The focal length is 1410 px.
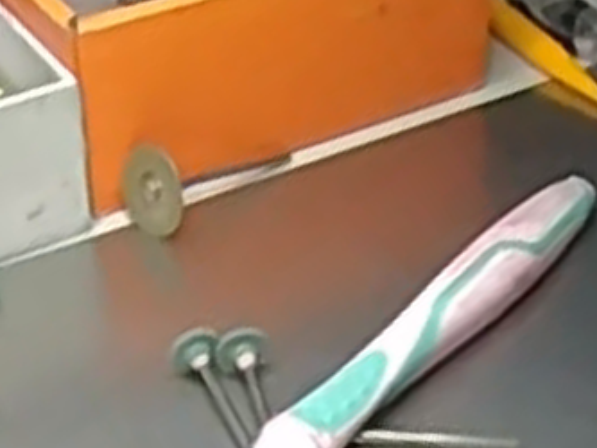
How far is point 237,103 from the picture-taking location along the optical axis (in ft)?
1.119

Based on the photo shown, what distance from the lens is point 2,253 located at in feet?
1.060

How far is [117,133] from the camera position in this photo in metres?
0.326

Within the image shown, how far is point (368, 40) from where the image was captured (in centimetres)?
35.4

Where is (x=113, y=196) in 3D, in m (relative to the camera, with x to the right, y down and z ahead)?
(-0.045, -0.007, 0.339)

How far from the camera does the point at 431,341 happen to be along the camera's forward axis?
0.280 m

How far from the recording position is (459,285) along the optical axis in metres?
0.289

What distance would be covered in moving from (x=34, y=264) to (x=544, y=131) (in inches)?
5.56

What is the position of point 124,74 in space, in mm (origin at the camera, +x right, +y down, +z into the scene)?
(-40, -34, 318)

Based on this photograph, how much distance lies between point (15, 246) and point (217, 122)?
0.189ft

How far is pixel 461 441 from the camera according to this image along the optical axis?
270 millimetres

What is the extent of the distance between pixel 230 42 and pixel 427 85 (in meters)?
0.067

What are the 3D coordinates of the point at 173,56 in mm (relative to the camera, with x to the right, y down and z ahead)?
(-29, -39, 323)

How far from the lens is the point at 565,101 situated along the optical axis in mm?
382

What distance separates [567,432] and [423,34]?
0.127 metres

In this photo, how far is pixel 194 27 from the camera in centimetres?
32.4
